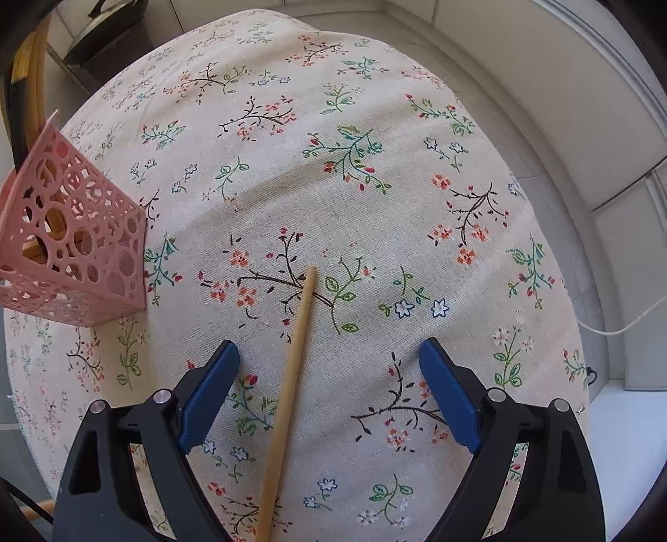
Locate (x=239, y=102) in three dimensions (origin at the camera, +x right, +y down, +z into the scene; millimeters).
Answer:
(-67, -130, 152)

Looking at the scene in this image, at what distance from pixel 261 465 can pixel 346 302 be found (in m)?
0.096

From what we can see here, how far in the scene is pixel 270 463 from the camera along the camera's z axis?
99mm

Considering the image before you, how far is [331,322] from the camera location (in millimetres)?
117

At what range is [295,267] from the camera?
0.123 m

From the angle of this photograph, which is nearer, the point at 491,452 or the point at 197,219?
the point at 491,452

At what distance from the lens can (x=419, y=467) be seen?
9.9 cm

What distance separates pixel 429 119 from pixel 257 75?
14.2 centimetres

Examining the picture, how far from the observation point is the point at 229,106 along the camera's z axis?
151 mm

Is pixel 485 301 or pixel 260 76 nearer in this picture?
pixel 485 301

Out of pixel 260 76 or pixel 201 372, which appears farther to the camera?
pixel 260 76

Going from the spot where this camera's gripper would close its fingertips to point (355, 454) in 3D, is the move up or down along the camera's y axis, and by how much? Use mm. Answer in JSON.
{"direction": "down", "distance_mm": 51}

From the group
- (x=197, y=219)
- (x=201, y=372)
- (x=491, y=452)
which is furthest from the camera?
(x=197, y=219)

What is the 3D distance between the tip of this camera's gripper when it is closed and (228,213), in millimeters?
90

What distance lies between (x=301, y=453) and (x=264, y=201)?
0.430 feet

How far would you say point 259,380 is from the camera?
0.367ft

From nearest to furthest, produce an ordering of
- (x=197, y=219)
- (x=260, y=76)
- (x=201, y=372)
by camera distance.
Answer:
(x=201, y=372)
(x=197, y=219)
(x=260, y=76)

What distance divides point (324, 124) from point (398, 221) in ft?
0.260

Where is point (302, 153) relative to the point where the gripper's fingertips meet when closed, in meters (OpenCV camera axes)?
(-0.016, -0.107, 0.007)

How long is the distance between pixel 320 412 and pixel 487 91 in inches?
32.93

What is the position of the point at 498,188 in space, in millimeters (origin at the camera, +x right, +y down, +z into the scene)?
(106, -55, 129)

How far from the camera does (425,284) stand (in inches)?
4.68

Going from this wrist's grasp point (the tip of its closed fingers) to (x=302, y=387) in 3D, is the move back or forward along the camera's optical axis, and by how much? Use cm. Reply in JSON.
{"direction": "back", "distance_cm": 1.9}

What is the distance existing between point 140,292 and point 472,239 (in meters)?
0.185

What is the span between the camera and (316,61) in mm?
162

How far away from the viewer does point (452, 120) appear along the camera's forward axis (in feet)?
0.460

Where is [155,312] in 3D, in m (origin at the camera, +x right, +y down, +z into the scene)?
(-0.098, 0.021, 0.120)
